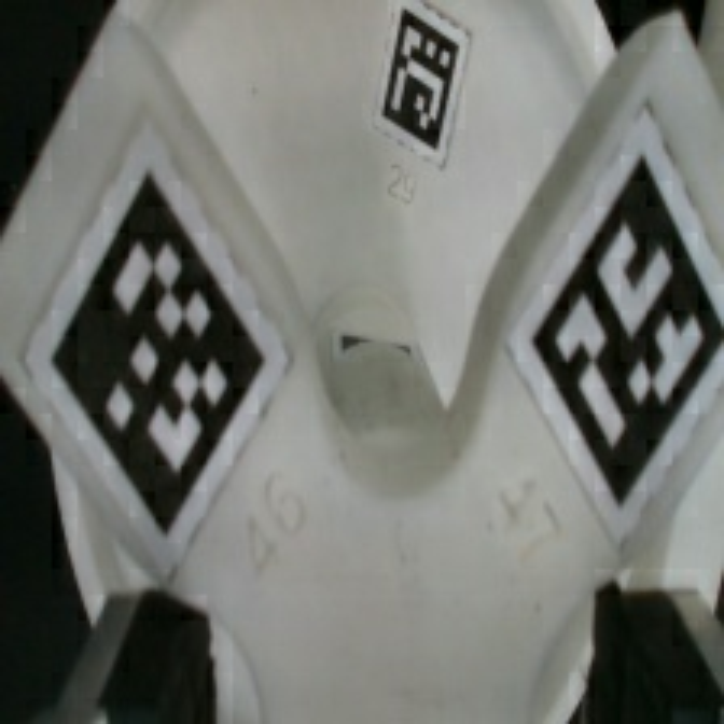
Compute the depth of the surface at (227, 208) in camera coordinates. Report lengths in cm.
6.1cm

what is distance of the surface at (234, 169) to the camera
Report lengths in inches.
6.8in

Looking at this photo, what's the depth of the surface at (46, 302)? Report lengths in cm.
6.2cm

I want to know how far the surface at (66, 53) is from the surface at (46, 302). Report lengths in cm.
13.2cm

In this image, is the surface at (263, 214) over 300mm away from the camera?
no

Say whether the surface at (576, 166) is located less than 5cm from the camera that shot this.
no

